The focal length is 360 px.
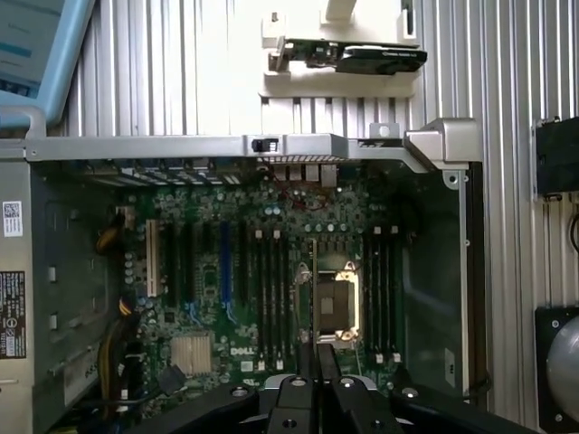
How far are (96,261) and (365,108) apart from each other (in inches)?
13.96

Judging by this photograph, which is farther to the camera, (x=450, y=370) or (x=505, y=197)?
(x=505, y=197)

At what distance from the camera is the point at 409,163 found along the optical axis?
0.948 feet

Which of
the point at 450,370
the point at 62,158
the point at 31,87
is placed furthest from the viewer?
the point at 31,87

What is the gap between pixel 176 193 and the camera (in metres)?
0.41

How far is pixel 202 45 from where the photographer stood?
433 millimetres

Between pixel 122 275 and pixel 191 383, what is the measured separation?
149 millimetres

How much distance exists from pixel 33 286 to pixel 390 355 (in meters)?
0.36

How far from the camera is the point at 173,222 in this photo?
41.1 cm

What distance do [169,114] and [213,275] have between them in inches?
7.88

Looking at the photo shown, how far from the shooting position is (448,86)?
1.481 ft

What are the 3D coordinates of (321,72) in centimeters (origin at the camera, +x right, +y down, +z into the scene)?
(4.0, -18.0, 42.9)

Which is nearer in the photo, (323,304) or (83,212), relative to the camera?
(83,212)

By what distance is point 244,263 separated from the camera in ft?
1.36

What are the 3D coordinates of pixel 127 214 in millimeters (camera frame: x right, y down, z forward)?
(-176, -7, 387)

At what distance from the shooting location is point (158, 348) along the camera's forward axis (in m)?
0.41

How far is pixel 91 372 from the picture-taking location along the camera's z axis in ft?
1.13

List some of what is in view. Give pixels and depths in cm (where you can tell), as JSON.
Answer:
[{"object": "white holder", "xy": [339, 86], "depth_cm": 43.6}, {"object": "green motherboard", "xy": [208, 271], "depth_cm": 41.4}, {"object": "ram", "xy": [315, 294]}, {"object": "CPU socket", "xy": [335, 303], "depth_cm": 42.0}]
